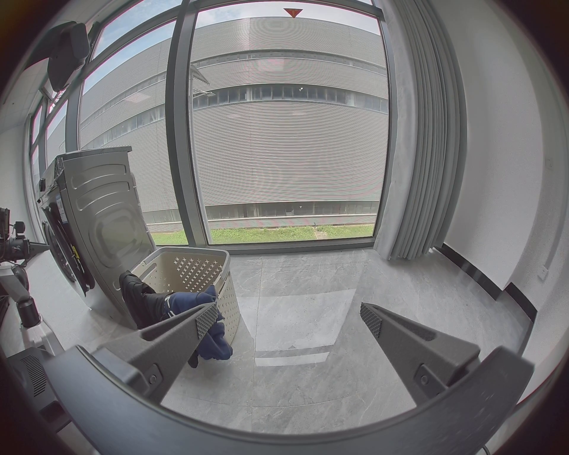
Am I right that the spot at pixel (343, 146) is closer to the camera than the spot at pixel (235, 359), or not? No.
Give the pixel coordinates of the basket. (189, 269)
